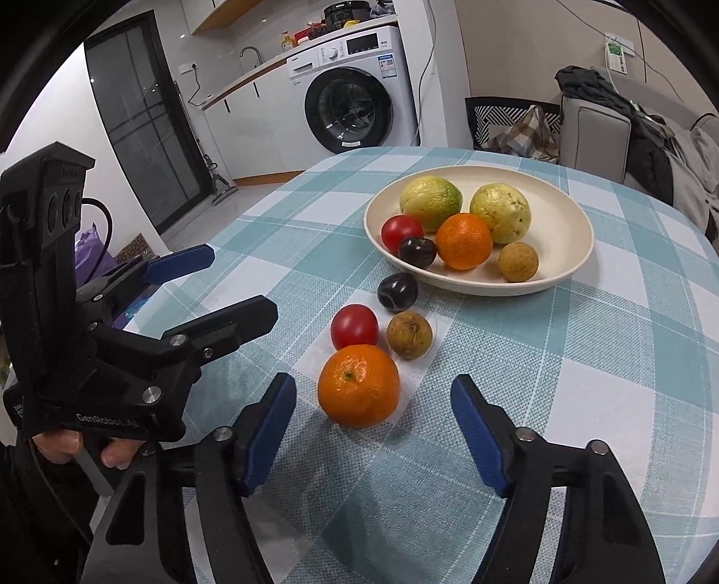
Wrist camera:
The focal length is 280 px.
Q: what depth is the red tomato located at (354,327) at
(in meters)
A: About 0.147 meters.
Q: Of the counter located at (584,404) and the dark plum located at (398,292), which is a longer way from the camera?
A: Probably the dark plum.
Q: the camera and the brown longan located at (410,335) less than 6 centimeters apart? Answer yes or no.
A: No
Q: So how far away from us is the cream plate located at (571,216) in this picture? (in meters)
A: About 0.189 meters.
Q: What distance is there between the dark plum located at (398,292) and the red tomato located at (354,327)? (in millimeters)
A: 38 millimeters
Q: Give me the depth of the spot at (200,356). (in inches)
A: 3.7 inches or so.
